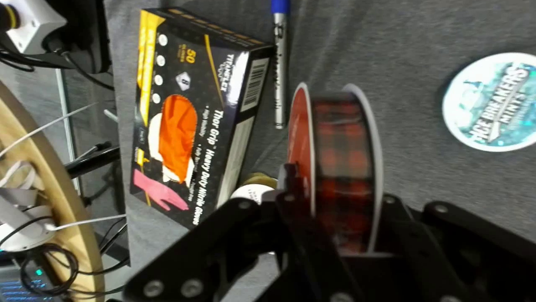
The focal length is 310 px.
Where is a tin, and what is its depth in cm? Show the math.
Position in the image: (491, 103)
Opposite edges: (488, 56), (488, 151)
Span in pixels = 151 - 56 = 95 px
True span: about 7.7 cm
Distance = focal length * true span / span in pixels = 310 * 7.7 / 95 = 25.1 cm
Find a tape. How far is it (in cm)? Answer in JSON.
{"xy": [346, 155], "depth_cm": 12.2}
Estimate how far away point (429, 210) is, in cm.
12.2
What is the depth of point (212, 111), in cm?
31.8
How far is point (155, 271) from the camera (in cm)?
8.5
